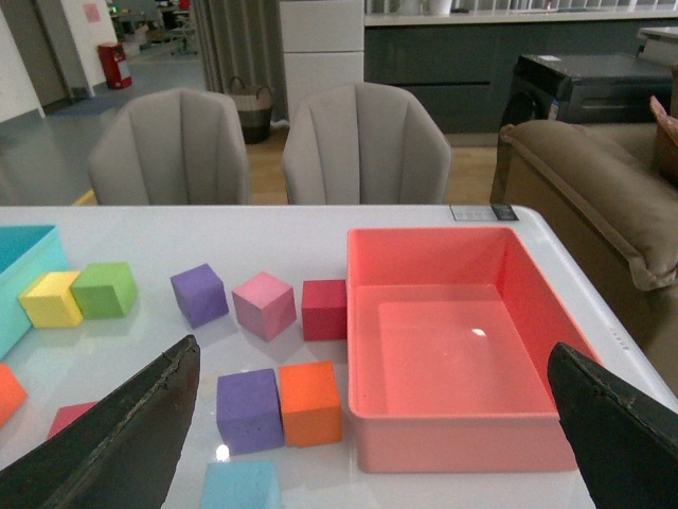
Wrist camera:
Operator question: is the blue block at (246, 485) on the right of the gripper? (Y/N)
N.
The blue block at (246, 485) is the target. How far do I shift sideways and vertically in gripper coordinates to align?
8.7 cm left and 27.1 cm down.
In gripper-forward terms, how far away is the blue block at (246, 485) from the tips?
Approximately 13.4 cm.
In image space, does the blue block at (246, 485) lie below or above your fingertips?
Below.
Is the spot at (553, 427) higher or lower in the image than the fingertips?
Lower.
